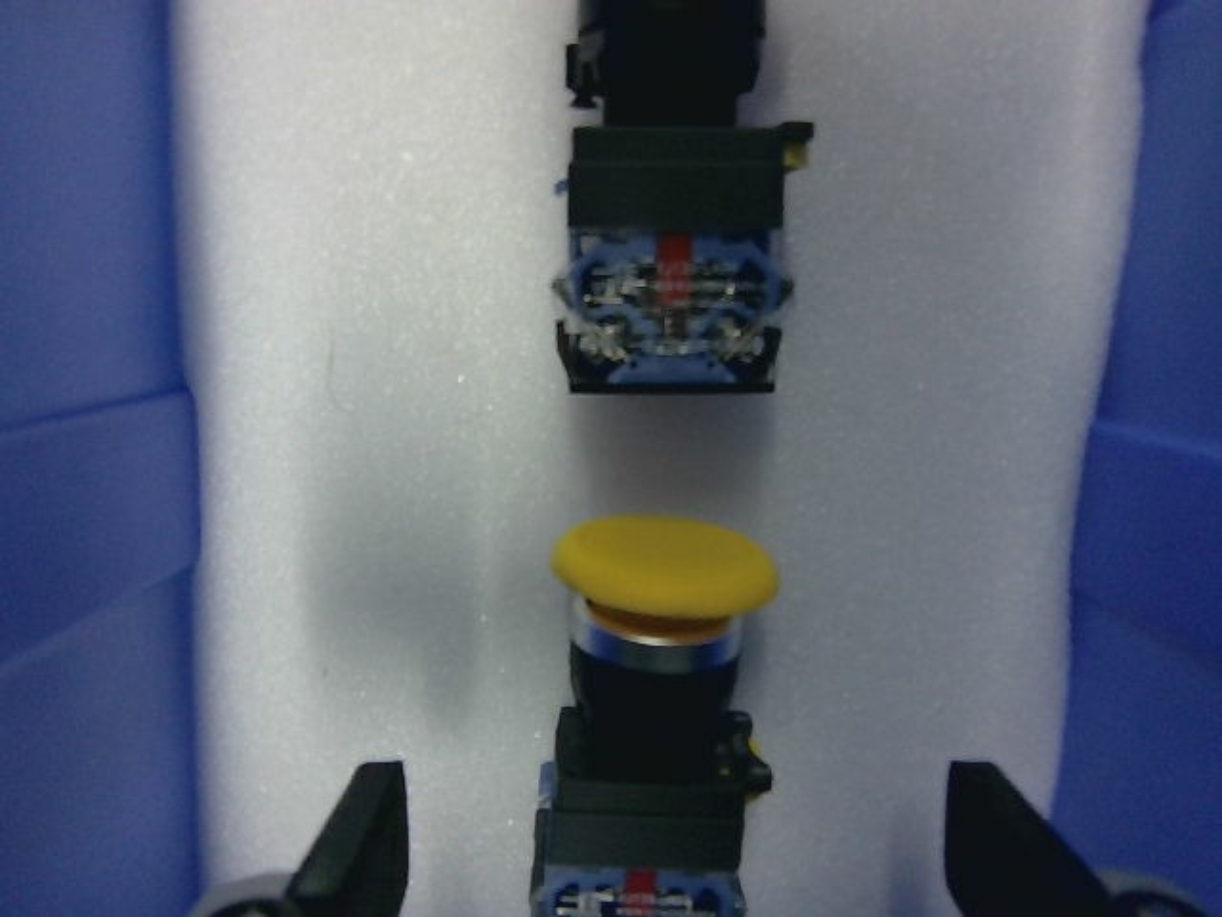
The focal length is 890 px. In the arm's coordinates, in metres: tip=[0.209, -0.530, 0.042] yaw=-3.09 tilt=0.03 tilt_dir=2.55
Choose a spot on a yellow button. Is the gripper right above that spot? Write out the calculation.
Yellow button: at (642, 564)
Going straight down, the gripper lands at: (684, 779)
Offset right in the image: about -0.007 m
Offset up in the image: about 0.041 m
Image right, in the arm's axes = (cos(yaw), sin(yaw)) = (cos(-3.09), sin(-3.09)) = (-0.999, -0.052)
Image up, in the arm's axes = (-sin(yaw), cos(yaw)) = (0.052, -0.999)
Move = offset right * image right + offset up * image up = -0.007 * (-0.999, -0.052) + 0.041 * (0.052, -0.999) = (0.009, -0.041) m
New position = tip + move = (0.209, -0.530) + (0.009, -0.041) = (0.218, -0.571) m
Distance to move = sqrt(0.009^2 + (-0.041)^2) = 0.042 m
Lined up (within 0.02 m)? 0.042 >= 0.02, so no
